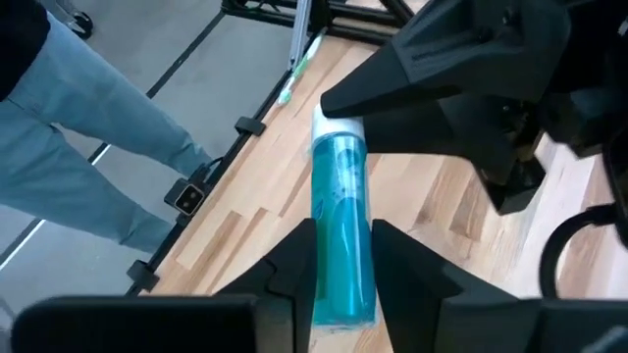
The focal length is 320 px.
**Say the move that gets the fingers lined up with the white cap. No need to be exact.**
6 millimeters left; 30 millimeters up.

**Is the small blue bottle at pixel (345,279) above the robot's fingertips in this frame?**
No.

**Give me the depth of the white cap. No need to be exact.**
Roughly 127 millimeters.

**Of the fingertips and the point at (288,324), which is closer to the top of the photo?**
The fingertips.

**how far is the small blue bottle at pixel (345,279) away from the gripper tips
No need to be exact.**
Roughly 20 millimeters.

